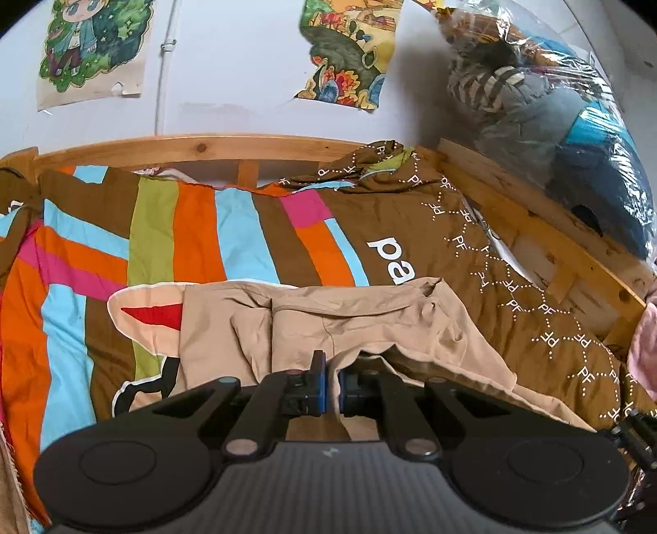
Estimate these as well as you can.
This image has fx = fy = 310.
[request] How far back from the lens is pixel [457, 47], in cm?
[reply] 51.5 cm
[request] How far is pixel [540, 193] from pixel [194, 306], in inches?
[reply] 29.2 in
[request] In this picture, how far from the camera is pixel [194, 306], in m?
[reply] 0.385 m
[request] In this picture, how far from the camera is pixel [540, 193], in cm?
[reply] 57.0 cm
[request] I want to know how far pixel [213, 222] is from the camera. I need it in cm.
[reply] 53.2 cm
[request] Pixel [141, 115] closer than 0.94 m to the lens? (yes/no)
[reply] yes
